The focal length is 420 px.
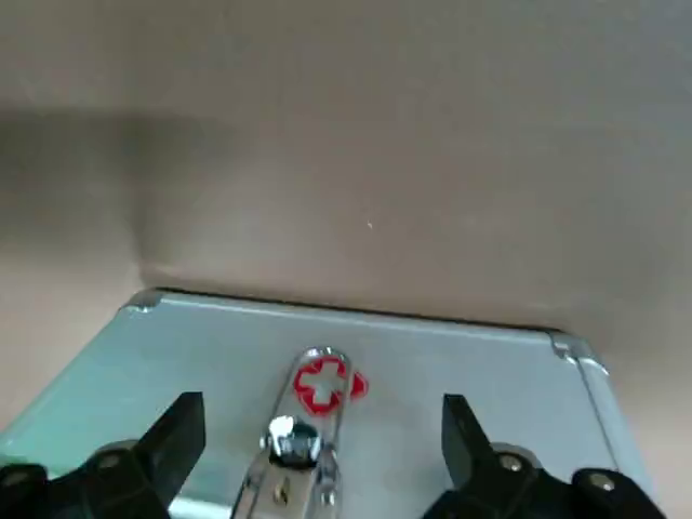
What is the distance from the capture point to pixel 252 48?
6.29 inches

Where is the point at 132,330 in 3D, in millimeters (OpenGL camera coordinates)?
(-107, -32, -207)

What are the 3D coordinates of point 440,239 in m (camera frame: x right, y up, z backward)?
(0.042, 0.012, -0.191)

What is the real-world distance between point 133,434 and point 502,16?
20.1 centimetres

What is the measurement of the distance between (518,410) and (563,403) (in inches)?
0.75

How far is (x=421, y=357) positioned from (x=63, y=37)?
202 millimetres

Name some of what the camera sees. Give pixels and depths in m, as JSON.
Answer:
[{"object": "red-cross latch", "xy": [329, 385], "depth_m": 0.175}]

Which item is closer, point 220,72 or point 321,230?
point 220,72

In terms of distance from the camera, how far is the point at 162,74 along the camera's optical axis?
0.562ft

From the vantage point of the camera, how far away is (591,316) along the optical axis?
198 millimetres

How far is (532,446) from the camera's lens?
0.151 m

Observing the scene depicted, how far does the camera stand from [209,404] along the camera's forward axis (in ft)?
0.557

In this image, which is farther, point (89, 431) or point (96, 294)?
point (96, 294)

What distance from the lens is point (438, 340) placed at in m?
0.197

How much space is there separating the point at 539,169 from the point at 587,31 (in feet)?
0.158

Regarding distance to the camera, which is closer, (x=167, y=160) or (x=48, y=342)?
(x=167, y=160)

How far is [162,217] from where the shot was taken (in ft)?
0.695

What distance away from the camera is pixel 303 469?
5.32 inches
